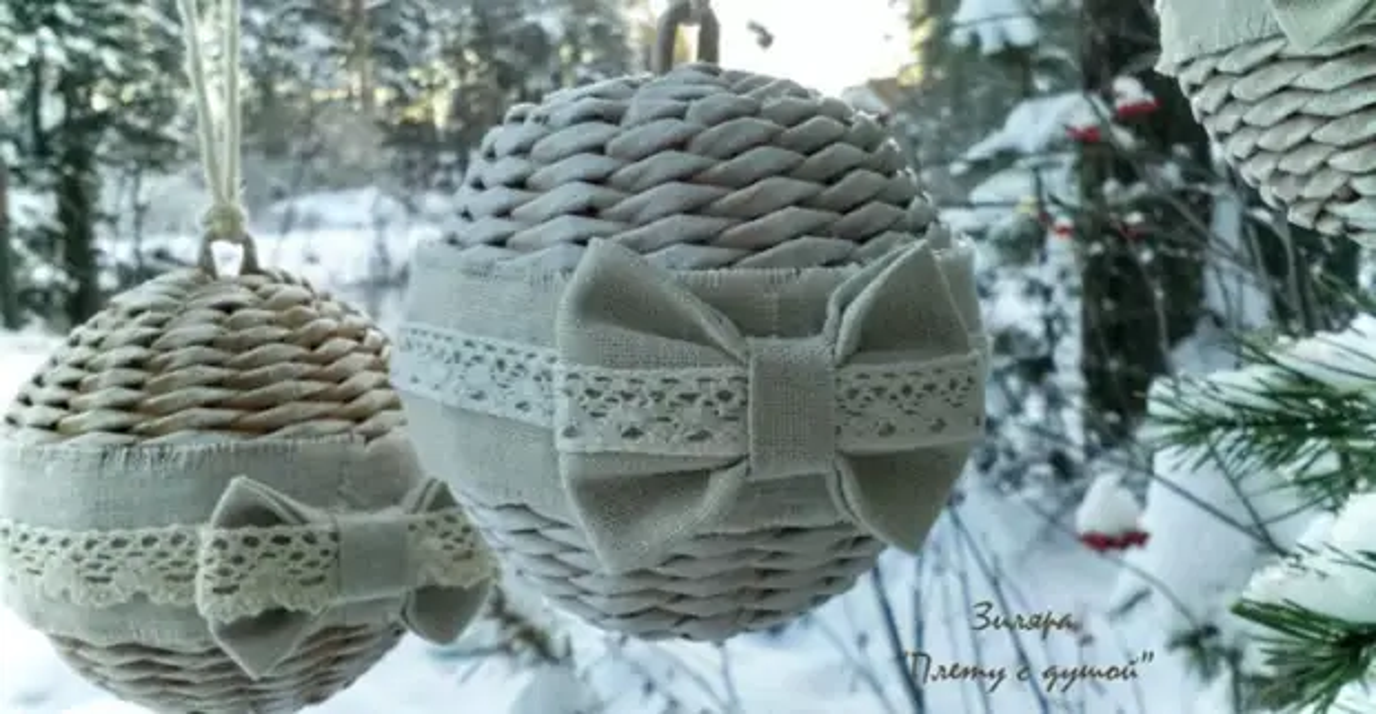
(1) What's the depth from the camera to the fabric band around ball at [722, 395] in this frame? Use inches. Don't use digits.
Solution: fifteen inches
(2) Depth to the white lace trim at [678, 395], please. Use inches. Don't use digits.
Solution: fifteen inches
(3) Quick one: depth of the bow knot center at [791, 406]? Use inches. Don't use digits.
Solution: fifteen inches
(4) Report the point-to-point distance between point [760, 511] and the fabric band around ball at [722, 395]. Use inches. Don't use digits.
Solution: one inch
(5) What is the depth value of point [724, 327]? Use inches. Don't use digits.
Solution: fifteen inches
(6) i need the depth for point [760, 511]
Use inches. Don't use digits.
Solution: sixteen inches
